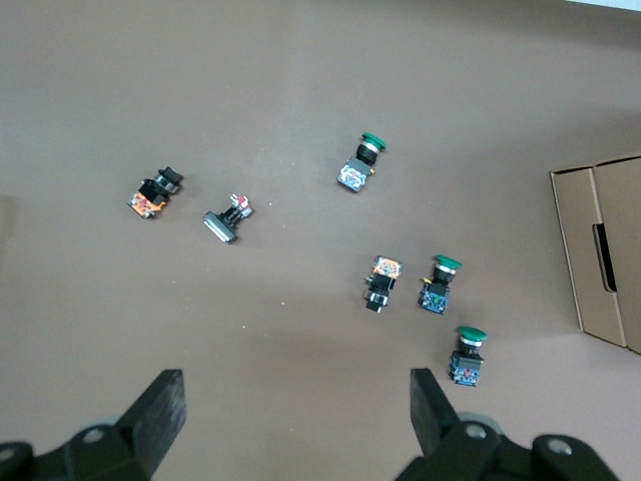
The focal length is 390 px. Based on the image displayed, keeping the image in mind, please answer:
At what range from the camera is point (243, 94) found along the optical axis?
55.5cm

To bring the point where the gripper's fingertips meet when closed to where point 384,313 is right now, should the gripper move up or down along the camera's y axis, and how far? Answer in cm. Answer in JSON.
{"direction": "down", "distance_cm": 4.4}

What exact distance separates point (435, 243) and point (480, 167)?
4.99 inches

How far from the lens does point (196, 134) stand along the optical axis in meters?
0.557

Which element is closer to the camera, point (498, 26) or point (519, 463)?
point (519, 463)

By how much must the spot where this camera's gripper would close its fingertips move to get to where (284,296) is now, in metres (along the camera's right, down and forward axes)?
(-0.045, 0.019, 0.403)

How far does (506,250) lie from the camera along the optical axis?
1.852ft

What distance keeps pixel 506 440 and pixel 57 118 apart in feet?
2.190

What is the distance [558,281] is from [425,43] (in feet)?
1.301

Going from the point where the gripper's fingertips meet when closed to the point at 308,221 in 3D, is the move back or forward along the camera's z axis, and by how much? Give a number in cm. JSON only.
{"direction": "forward", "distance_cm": 39.9}

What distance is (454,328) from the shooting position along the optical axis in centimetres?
56.9

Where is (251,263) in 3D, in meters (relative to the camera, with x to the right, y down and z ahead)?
(-0.103, 0.031, 0.565)

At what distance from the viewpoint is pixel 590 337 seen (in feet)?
1.871

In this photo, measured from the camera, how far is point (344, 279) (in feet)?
1.857

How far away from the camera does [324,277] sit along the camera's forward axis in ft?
1.857

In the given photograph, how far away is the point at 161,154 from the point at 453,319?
1.600ft

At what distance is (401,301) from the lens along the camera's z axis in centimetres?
56.7

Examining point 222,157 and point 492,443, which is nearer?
point 492,443

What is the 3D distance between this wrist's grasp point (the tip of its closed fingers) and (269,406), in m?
0.455

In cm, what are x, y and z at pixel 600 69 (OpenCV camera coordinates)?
(40.0, -24.9, 55.4)

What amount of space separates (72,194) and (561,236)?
71.7 cm

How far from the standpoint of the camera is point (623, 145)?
1.830ft

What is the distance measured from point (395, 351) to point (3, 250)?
0.595 metres

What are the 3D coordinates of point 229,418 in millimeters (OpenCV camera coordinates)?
(-139, 263, 575)
